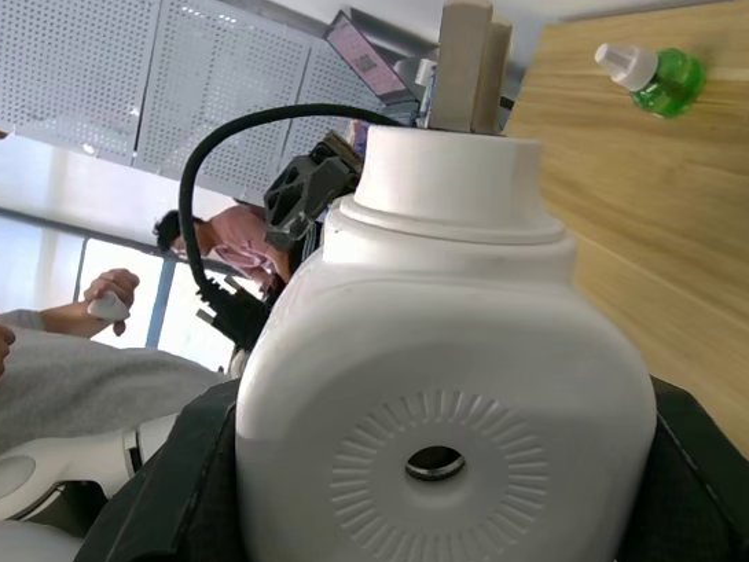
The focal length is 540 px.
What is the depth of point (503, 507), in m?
0.074
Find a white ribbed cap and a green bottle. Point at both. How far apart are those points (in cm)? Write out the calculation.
White ribbed cap: at (631, 66), depth ≈ 37.4 cm
Green bottle: at (665, 80), depth ≈ 38.2 cm
Offset in the image plane ≈ 3.0 cm
Depth offset = 38.2 - 37.4 = 0.8 cm
Straight-line distance = √(offset in the image plane² + depth offset²) = √(3.0² + 0.8²) = 3.1 cm
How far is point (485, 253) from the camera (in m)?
0.065
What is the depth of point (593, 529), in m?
0.074
